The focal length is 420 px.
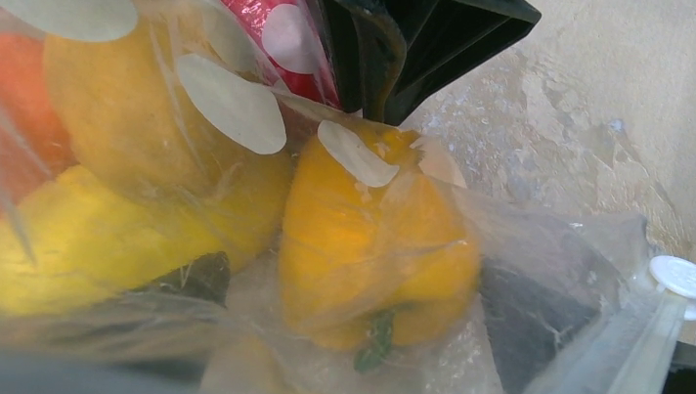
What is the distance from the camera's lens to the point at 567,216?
206 mm

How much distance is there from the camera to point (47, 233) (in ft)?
0.366

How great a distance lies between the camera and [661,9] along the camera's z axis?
0.889ft

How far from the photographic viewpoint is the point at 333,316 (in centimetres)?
12.0

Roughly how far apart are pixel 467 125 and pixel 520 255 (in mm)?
79

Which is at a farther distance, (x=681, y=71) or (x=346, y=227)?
(x=681, y=71)

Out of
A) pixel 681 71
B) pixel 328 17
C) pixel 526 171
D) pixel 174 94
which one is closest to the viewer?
pixel 174 94

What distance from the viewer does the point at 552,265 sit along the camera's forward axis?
0.196 m

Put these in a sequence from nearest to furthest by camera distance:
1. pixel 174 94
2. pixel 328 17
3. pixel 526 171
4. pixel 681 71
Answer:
pixel 174 94 → pixel 328 17 → pixel 526 171 → pixel 681 71

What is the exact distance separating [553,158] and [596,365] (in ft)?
0.574

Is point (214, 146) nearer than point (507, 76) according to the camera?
Yes

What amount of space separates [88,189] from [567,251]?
19.6cm

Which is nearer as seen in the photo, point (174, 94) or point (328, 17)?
point (174, 94)

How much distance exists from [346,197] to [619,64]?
0.230 metres

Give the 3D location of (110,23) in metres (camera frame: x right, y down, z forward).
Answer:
(-0.053, -0.039, 0.097)

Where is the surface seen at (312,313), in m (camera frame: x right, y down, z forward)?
(-0.010, 0.033, 0.121)

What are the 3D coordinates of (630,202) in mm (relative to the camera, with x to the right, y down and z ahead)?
(147, 3, 210)

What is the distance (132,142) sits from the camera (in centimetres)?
10.5

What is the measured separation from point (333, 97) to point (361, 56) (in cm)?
5.0

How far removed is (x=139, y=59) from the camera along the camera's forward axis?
100mm

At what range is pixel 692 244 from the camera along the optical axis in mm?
199

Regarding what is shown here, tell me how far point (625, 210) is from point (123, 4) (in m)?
0.229

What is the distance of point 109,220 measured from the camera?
11.2 centimetres
